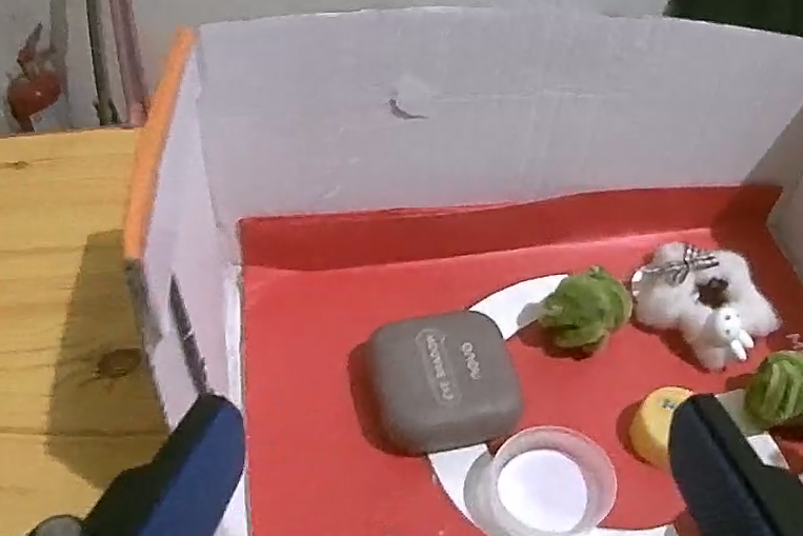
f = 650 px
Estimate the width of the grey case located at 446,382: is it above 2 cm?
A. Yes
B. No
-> A.
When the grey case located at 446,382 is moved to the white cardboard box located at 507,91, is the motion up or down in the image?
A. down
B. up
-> B.
